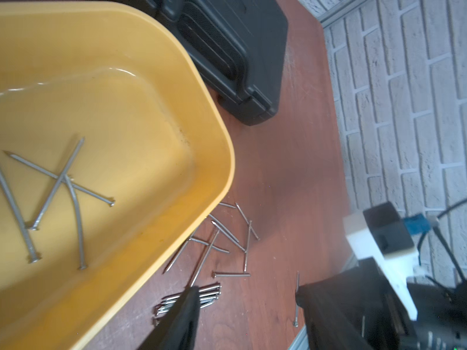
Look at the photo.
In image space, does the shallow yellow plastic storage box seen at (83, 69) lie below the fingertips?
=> No.
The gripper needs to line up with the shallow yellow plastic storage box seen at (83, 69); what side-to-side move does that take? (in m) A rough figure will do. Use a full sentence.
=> Taken left-right from the claw, the shallow yellow plastic storage box seen at (83, 69) is located 0.15 metres left.
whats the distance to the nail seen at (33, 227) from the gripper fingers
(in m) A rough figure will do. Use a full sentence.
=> From the end effector fingertips to the nail seen at (33, 227) it is 0.17 metres.
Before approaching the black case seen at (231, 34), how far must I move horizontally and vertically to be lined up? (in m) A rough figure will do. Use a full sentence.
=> To point right at the black case seen at (231, 34), I need to shift 0.03 metres left and 0.13 metres up.
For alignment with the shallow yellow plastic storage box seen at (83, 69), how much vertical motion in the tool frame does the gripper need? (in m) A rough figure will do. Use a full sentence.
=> The up/down offset of the shallow yellow plastic storage box seen at (83, 69) from the tool axis, in the tool frame, is 0.09 metres up.
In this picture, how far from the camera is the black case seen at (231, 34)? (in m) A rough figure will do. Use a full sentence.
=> The black case seen at (231, 34) has a depth from the camera of 0.23 metres.
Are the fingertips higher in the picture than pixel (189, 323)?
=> Yes.
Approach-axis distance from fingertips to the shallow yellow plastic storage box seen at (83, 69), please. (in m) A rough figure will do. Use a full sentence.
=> In the pointing direction, the distance still to close between the jaws and the shallow yellow plastic storage box seen at (83, 69) is 0.13 metres.
